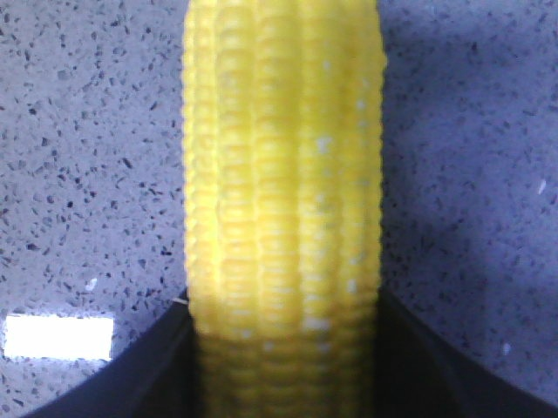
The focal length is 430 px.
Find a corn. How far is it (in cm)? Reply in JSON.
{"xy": [282, 74], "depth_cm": 8.7}
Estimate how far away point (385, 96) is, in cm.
13.7
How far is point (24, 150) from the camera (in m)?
0.134
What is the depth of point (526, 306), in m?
0.134
